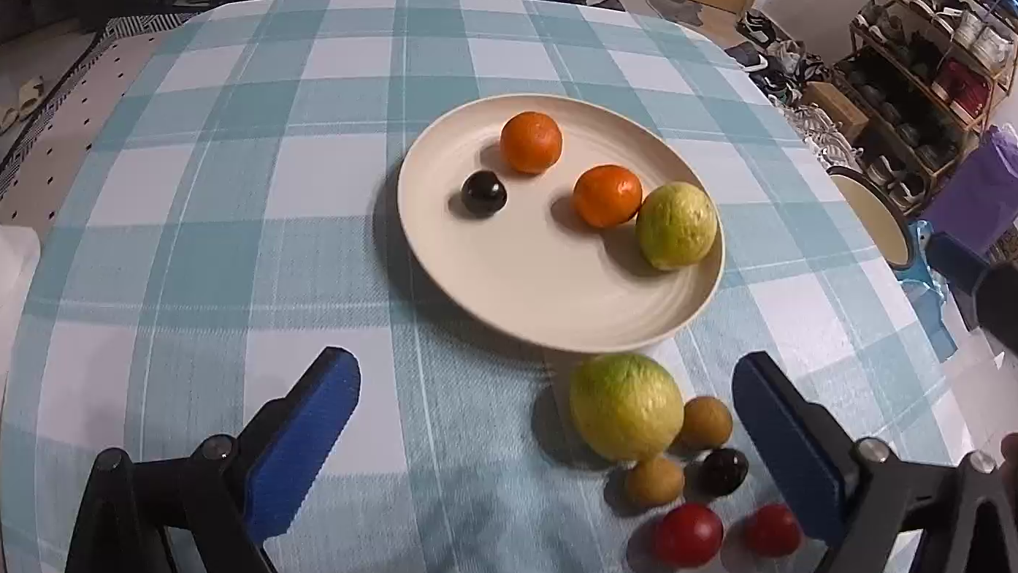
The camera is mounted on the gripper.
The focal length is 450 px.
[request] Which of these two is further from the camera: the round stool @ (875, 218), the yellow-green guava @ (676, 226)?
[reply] The round stool is the farther one.
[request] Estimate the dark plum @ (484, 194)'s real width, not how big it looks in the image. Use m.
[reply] Close to 0.029 meters.
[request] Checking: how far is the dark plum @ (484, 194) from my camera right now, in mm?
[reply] Close to 292 millimeters.
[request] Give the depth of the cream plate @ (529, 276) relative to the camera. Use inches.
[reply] 11.1 inches, roughly.
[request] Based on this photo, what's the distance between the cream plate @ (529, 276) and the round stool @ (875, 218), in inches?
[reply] Roughly 38.4 inches in a straight line.
